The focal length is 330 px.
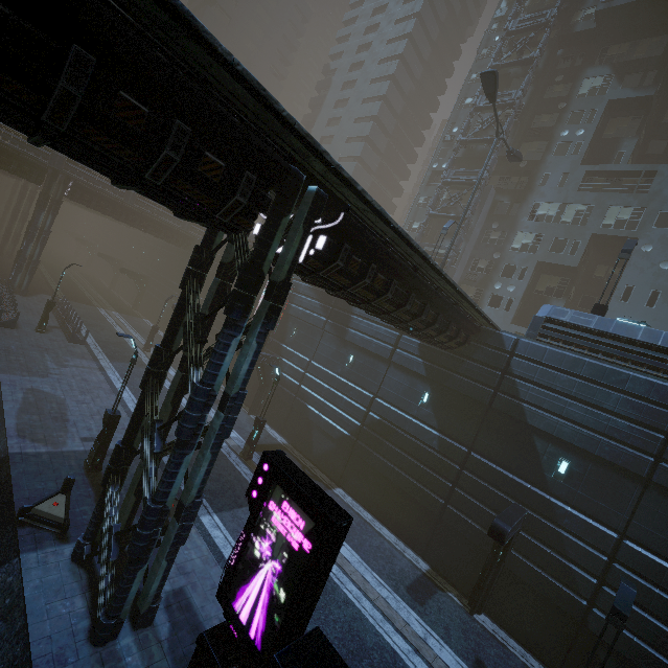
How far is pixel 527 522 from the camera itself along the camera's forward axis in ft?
46.8

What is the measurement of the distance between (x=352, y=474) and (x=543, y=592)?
1007 centimetres

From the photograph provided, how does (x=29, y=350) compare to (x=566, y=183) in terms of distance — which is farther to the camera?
(x=566, y=183)

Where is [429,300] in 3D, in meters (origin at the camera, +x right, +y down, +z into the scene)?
(3.66, -1.28, 12.83)

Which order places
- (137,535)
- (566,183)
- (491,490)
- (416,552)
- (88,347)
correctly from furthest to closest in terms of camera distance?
(566,183), (88,347), (416,552), (491,490), (137,535)

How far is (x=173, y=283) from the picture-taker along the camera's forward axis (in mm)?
40781

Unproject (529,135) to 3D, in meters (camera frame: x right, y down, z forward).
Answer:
(18.88, -19.16, 32.22)

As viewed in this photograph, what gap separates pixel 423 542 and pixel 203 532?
1076 centimetres

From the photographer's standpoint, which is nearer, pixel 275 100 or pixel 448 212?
pixel 275 100

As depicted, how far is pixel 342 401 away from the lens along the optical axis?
21.5 metres

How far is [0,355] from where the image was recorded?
1913 centimetres

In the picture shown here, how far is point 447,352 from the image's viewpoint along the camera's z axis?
18083 mm

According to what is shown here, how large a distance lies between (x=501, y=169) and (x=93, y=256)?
2784 inches

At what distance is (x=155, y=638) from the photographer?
8566mm

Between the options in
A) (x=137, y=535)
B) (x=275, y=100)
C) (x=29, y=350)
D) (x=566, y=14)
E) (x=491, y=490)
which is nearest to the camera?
(x=275, y=100)

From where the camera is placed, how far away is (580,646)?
41.3ft

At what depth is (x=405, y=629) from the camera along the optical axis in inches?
472

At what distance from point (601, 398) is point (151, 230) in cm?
4153

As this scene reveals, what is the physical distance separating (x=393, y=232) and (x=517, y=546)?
1433 cm

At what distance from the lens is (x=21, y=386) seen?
17051 millimetres

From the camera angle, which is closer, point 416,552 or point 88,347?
point 416,552

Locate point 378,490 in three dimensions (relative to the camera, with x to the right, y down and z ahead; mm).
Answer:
(2544, 8853, 18881)

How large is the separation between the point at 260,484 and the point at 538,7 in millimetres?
49658
